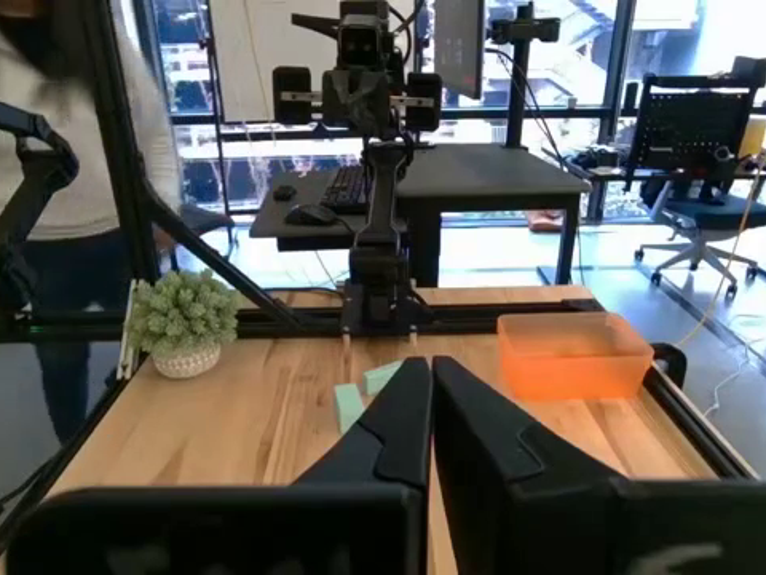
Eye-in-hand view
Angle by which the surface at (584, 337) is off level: 84°
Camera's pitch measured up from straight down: 64°
